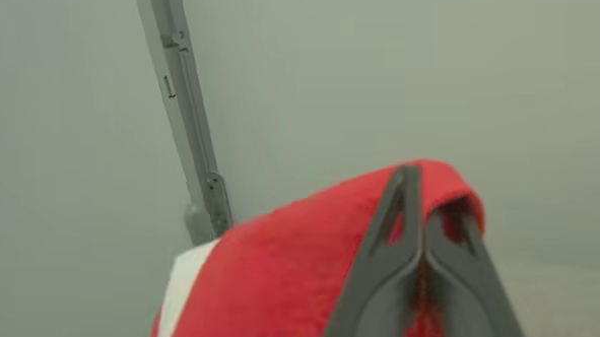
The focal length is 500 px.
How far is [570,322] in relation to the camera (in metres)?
0.40

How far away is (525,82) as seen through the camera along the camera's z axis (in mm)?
643

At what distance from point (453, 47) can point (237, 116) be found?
0.41 m

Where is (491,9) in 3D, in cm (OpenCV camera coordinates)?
(25.1, -21.2, 62.0)

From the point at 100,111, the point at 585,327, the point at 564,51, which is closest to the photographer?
the point at 585,327

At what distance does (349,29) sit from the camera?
0.73 m

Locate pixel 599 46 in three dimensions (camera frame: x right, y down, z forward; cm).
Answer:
(38.2, -15.9, 57.6)

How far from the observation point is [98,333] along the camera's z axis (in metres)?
0.77

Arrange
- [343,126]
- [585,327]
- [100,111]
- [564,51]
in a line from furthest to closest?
[343,126], [100,111], [564,51], [585,327]

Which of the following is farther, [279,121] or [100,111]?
[279,121]

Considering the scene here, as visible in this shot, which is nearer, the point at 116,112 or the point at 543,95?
the point at 543,95

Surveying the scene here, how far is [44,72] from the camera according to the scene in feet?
2.07

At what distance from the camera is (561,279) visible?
0.45m

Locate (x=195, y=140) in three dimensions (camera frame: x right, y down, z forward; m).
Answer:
(-0.182, -0.051, 0.945)

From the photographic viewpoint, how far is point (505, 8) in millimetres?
612

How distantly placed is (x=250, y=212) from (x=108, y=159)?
1.097 feet

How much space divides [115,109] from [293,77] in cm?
25.8

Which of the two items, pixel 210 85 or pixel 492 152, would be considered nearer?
pixel 492 152

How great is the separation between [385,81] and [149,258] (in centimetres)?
45.8

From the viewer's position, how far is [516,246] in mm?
766

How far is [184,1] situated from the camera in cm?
83.5

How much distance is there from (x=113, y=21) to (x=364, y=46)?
338mm

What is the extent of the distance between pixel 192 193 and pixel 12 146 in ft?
1.09
